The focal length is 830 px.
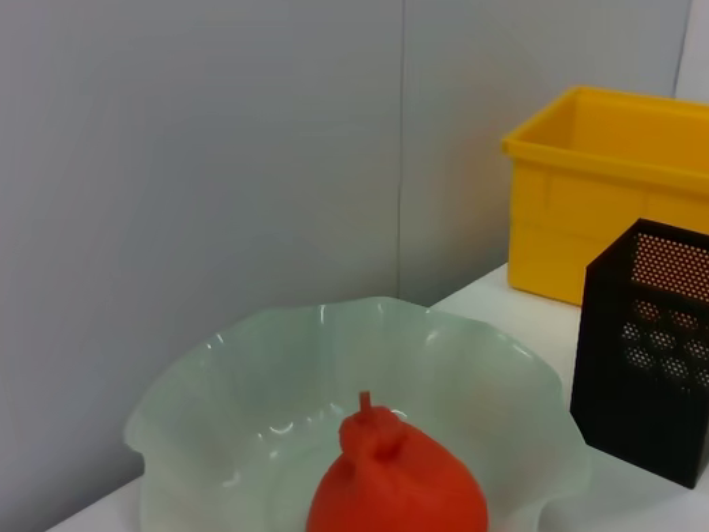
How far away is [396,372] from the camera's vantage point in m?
0.48

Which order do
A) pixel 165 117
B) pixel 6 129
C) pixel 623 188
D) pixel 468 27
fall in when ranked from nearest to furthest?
1. pixel 6 129
2. pixel 165 117
3. pixel 623 188
4. pixel 468 27

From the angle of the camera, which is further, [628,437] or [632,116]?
[632,116]

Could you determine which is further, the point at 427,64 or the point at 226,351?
the point at 427,64

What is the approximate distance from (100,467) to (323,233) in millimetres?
192

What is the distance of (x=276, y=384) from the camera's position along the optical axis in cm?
46.7

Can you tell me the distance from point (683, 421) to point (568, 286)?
17.3cm

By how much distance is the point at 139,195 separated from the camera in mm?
427

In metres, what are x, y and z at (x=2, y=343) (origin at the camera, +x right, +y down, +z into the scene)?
(-0.167, 0.037, 0.400)

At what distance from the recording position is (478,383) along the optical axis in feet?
1.48

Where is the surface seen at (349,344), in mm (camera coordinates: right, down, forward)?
(-3, 46, 481)

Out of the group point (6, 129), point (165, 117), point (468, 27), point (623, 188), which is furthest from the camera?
point (468, 27)

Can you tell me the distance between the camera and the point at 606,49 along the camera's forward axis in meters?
0.71

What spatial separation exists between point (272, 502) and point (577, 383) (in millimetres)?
171

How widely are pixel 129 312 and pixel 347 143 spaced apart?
0.17 metres

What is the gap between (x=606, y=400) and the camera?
437 mm

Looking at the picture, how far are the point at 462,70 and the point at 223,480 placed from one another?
32.4 cm

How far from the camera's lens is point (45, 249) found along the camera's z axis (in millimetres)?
400

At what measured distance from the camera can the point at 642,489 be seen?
1.406 ft

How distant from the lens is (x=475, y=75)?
0.59 meters

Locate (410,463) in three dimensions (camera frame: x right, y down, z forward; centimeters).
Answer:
(2.5, 8.7, 36.6)

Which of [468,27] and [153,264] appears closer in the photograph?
[153,264]

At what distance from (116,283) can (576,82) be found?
435mm
